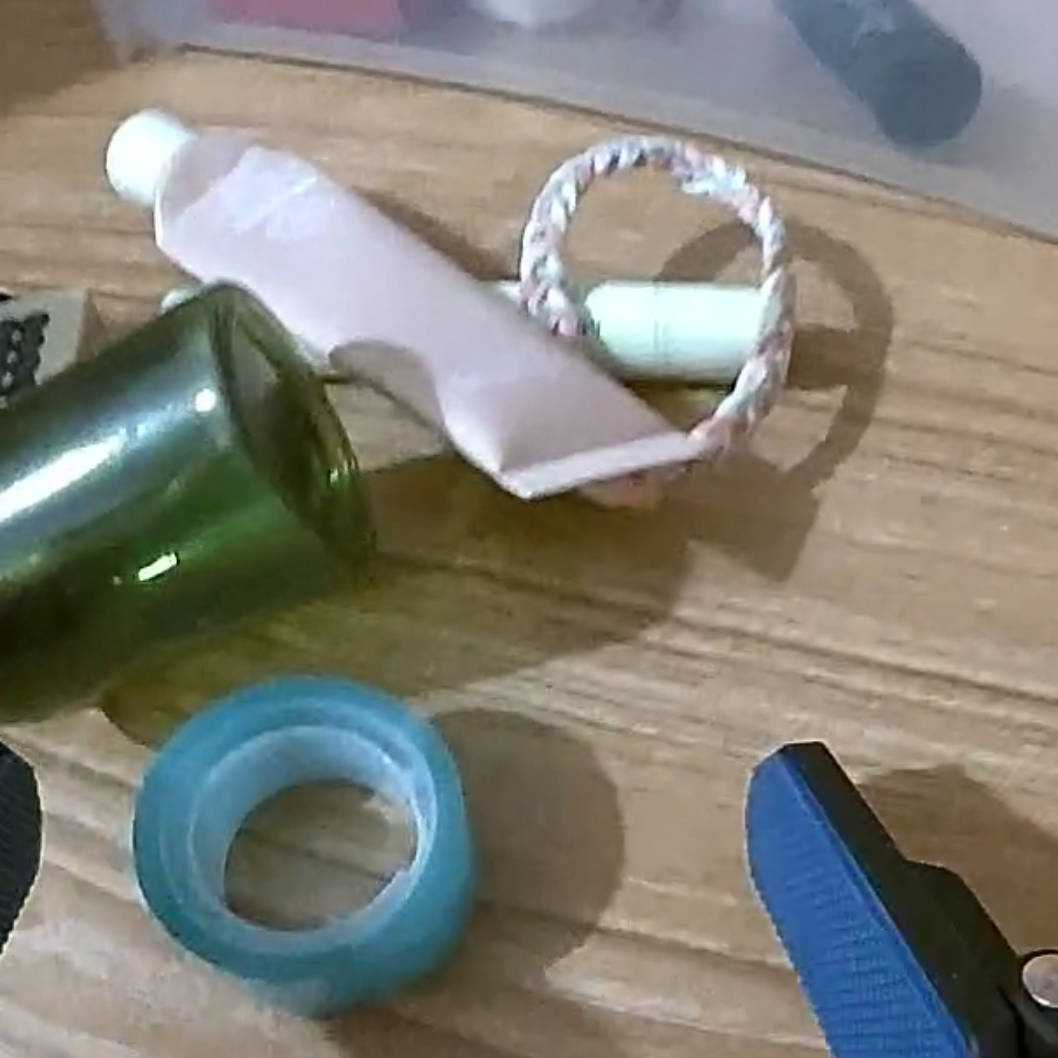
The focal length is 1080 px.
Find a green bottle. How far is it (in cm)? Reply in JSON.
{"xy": [177, 485], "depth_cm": 11.8}
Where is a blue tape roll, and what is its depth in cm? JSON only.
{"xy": [275, 738], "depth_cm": 12.9}
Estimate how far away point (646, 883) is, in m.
0.125
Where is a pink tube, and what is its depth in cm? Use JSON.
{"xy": [254, 217], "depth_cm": 19.3}
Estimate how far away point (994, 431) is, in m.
0.160
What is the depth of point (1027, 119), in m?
0.170
